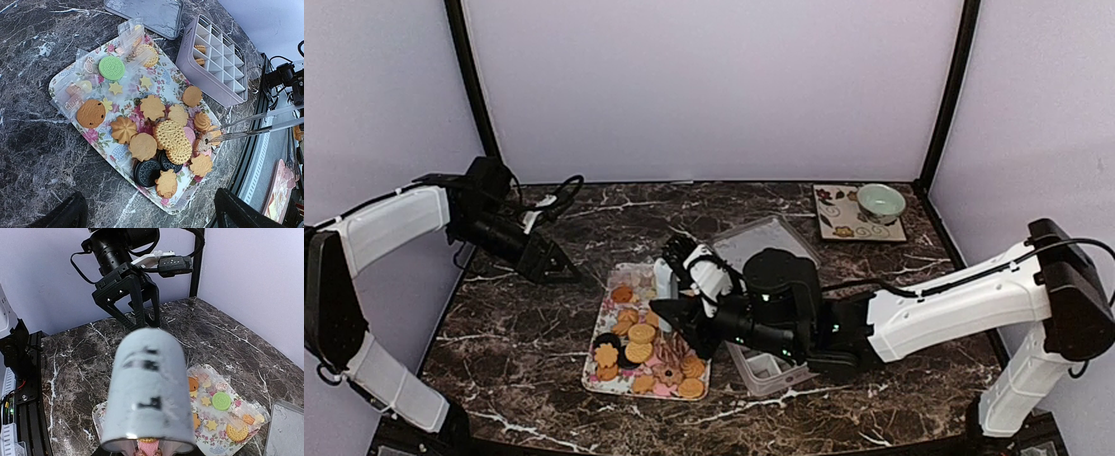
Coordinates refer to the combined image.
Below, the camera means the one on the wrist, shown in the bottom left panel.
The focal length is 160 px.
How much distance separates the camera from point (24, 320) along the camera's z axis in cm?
47.3

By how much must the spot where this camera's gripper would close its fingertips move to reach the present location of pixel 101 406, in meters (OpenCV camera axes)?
(-0.093, 0.076, 0.205)

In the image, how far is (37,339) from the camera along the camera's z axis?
48.2cm

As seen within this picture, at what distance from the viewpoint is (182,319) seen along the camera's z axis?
582 mm

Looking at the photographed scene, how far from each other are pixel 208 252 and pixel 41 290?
0.700m

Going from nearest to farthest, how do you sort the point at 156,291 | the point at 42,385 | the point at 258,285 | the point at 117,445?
the point at 117,445, the point at 156,291, the point at 42,385, the point at 258,285

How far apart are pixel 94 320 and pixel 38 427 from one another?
0.450m

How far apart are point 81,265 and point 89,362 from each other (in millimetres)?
328

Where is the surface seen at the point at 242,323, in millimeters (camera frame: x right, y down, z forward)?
(398, -80, 600)

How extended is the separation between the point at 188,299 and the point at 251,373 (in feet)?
1.505

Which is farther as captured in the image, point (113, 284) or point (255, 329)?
point (255, 329)

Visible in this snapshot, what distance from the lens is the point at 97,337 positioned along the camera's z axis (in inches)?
19.47

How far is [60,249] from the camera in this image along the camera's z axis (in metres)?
0.411

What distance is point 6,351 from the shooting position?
10.20 inches

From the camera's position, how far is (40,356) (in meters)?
0.419

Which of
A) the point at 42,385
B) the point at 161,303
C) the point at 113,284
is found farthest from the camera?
the point at 161,303

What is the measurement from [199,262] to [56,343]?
0.697 meters

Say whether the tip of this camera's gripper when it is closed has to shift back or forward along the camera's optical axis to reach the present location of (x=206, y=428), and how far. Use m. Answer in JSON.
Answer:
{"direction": "forward", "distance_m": 0.175}

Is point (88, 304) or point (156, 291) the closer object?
point (156, 291)

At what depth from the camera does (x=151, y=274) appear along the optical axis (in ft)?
2.081

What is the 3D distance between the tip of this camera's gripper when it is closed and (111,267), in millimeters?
234

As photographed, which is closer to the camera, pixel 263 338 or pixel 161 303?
pixel 263 338

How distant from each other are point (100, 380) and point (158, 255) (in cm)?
29.2

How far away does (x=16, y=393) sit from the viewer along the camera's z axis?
29.9cm

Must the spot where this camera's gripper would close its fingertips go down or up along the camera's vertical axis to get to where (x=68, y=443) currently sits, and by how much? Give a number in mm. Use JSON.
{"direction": "down", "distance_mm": 138}

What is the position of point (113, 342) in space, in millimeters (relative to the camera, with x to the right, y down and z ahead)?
(-100, 1, 475)

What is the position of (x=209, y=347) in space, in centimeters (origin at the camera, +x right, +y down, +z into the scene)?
(18.7, 1.4, 46.6)
